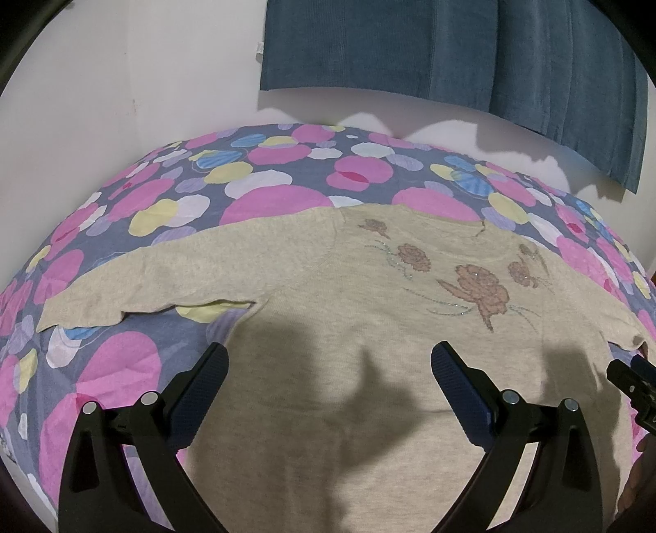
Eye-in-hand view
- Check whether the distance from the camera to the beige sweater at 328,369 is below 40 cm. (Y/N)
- Y
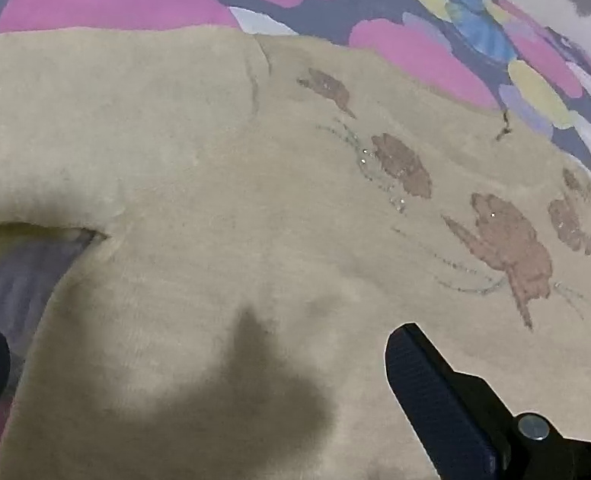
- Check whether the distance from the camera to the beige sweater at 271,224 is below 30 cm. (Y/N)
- Y
